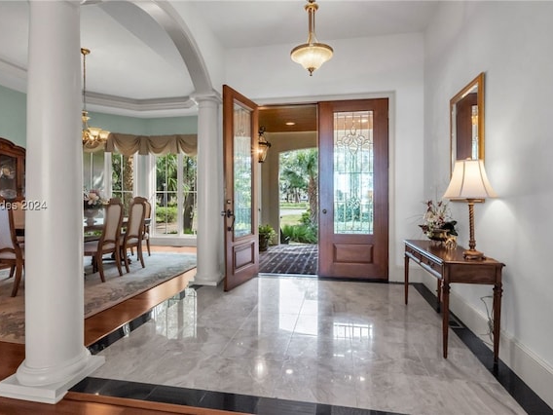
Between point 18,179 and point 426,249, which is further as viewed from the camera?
point 18,179

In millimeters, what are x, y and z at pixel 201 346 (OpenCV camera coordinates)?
(-596, 1099, 2512)

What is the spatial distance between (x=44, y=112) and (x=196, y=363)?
1.90 m

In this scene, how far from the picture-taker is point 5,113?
5.75m

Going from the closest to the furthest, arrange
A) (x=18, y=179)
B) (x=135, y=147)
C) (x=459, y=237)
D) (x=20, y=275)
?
(x=459, y=237) → (x=20, y=275) → (x=18, y=179) → (x=135, y=147)

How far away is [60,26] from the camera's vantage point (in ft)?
6.49

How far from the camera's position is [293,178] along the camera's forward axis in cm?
1138

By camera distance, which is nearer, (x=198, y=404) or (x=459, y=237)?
(x=198, y=404)

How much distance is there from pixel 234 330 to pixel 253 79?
3558 mm

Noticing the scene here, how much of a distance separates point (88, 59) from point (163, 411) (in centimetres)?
537

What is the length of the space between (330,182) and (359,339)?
245 cm

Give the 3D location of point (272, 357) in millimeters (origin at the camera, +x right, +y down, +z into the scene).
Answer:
(-31, 1105, 2333)

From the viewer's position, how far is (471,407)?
1731 mm

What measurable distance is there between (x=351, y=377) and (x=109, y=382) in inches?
61.1

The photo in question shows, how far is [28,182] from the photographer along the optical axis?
1950mm

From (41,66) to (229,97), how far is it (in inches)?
86.3

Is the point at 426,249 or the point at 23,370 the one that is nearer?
the point at 23,370

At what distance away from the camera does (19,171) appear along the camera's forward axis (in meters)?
5.65

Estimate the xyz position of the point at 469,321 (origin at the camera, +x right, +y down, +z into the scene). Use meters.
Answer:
(1.72, 1.02, 2.78)

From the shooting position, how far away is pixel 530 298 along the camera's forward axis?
195 cm

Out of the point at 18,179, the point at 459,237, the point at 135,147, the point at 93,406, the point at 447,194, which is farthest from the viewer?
the point at 135,147

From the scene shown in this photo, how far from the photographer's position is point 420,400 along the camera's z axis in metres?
1.80

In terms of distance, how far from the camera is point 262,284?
14.2 ft
